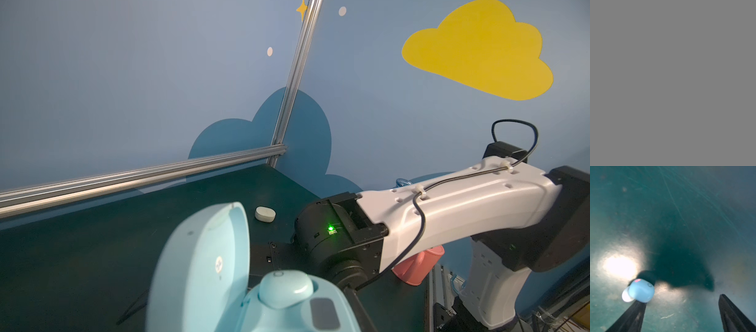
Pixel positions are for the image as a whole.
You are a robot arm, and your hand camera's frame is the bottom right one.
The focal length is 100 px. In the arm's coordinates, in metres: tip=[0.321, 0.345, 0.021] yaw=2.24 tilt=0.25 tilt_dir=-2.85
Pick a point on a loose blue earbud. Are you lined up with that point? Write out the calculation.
Loose blue earbud: at (639, 290)
Spot straight below the gripper: (678, 294)
Error right in the picture ≈ -0.035 m
Error up in the picture ≈ 0.017 m
Picture right, in the arm's axes = (cos(yaw), sin(yaw)) = (cos(2.24), sin(2.24)) = (-0.620, 0.784)
Picture up, in the arm's axes = (-sin(yaw), cos(yaw)) = (-0.784, -0.620)
Move = error right * picture right + error up * picture up = -0.035 * (-0.620, 0.784) + 0.017 * (-0.784, -0.620) = (0.008, -0.038) m
Target = tip + move = (0.321, 0.345) + (0.008, -0.038) = (0.329, 0.307) m
Length of the move = sqrt(0.008^2 + (-0.038)^2) = 0.039 m
Lined up (within 0.02 m)? 0.039 >= 0.02, so no
